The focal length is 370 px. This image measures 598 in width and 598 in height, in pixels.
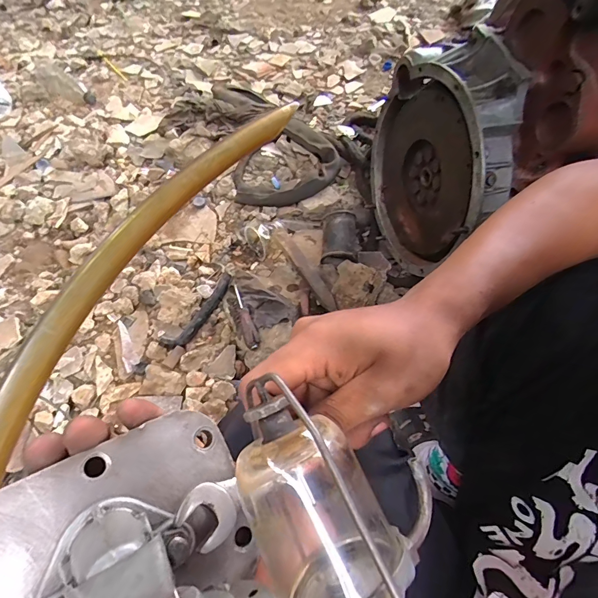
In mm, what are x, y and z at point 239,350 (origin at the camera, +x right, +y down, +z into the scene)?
(-126, 109, 777)

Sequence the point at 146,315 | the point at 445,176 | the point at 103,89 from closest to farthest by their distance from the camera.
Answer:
the point at 445,176 → the point at 146,315 → the point at 103,89

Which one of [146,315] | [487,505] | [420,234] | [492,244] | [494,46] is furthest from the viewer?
[146,315]

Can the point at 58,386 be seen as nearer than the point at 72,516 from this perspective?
No

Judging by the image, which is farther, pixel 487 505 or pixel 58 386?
pixel 58 386

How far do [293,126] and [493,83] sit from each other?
2.077 feet

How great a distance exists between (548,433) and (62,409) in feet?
2.569

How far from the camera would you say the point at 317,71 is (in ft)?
4.032

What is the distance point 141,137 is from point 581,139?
1066 millimetres

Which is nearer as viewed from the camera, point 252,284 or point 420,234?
point 420,234

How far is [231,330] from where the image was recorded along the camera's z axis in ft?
2.642

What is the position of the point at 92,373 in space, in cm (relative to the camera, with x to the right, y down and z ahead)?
(-41.7, 15.1, 73.9)

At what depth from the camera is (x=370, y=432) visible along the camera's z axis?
0.215 metres

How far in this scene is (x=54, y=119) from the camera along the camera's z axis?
3.632 feet

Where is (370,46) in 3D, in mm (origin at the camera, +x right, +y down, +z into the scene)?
(249, -881, 1278)

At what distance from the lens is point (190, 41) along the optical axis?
1.273 metres

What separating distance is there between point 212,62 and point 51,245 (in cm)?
86.2

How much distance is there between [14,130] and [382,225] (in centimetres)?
112.5

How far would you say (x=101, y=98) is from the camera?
47.94 inches

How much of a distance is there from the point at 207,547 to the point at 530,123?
60.1 cm

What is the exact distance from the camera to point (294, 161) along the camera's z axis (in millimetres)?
1047

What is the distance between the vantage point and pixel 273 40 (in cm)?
129.9

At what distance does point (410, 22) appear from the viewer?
127.9 centimetres
